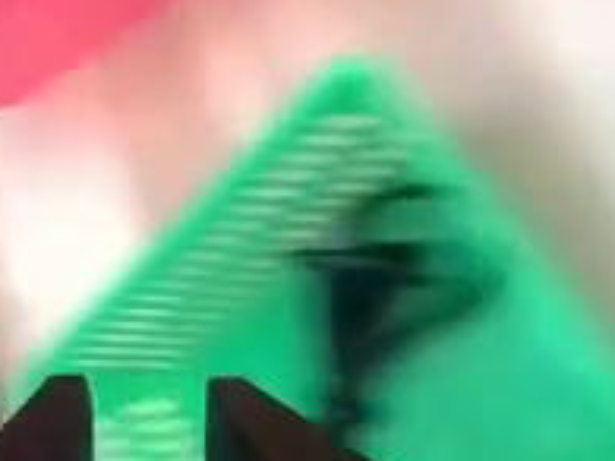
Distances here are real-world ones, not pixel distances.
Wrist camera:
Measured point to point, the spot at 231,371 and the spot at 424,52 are 4 in apart.
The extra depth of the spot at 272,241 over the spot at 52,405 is 8 in.
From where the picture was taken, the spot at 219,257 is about 12 in away.
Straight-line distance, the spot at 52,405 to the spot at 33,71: 11 in.
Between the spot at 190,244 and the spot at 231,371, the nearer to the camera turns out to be the spot at 190,244.
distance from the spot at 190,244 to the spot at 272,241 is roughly 1 in
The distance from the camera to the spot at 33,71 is 14 in.
